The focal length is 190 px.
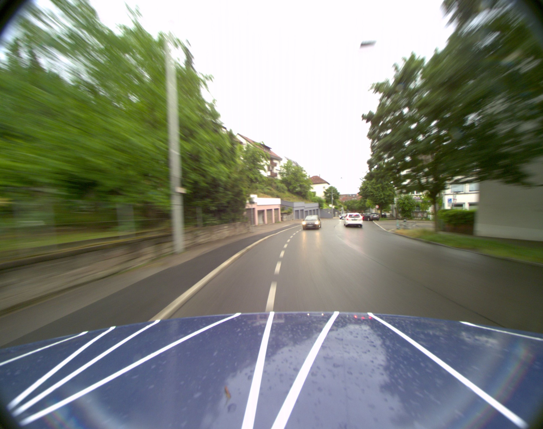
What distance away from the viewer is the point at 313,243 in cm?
1088

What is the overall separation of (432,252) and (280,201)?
26.5 metres

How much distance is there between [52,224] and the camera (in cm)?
697

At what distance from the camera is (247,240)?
1174 cm

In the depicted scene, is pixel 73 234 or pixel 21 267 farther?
pixel 73 234

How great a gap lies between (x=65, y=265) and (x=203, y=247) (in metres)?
5.56

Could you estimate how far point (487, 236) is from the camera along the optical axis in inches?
468

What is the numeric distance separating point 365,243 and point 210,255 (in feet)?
26.7

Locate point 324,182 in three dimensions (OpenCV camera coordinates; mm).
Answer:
(21889, -14161, 79848)

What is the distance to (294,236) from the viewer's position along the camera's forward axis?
571 inches

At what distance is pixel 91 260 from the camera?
425cm

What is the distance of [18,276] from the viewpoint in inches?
122

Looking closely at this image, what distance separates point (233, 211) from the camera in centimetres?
1407

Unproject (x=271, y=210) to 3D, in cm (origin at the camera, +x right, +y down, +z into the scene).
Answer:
(-22, -94, 3022)

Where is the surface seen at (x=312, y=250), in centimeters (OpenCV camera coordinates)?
(185, 153, 876)

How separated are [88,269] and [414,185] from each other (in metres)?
15.6

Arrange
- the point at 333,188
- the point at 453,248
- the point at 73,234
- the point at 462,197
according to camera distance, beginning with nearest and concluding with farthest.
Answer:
the point at 73,234 → the point at 453,248 → the point at 462,197 → the point at 333,188

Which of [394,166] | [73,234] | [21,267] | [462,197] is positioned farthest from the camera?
[462,197]

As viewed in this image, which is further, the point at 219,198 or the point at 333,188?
the point at 333,188

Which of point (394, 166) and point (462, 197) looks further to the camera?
point (462, 197)

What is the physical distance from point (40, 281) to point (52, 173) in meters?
5.79

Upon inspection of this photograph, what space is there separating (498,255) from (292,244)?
315 inches

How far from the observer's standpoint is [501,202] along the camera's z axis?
11.1 metres
